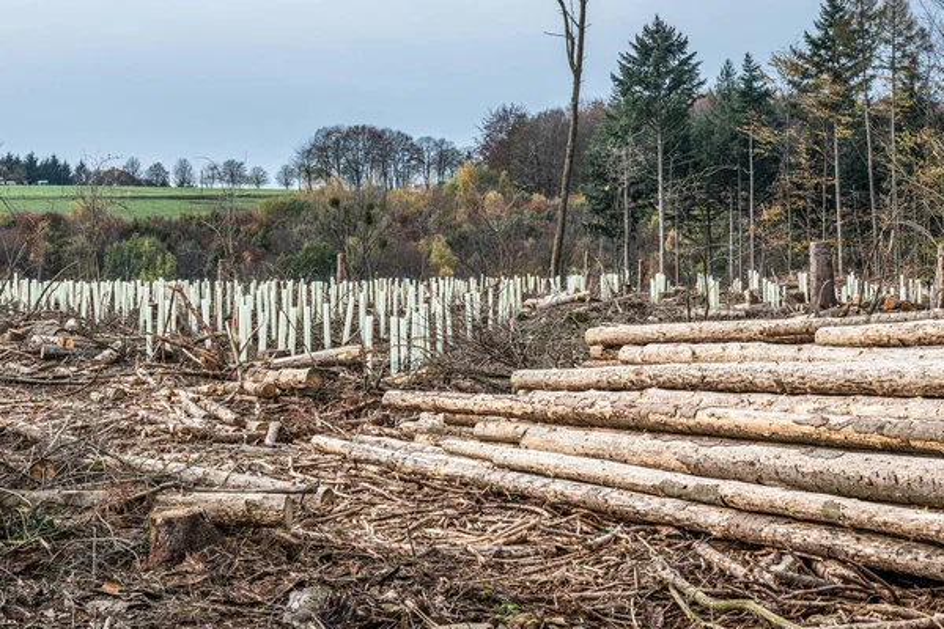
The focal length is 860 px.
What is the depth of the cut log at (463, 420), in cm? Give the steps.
Endpoints: (441, 416), (485, 418)
Actual span ≈ 30.6 cm
Span in pixels = sqrt((485 - 441)^2 + (418 - 416)^2) = 44 px
Distance from the camera = focal length * actual span / span in pixels = 860 * 30.6 / 44 = 598.1 cm
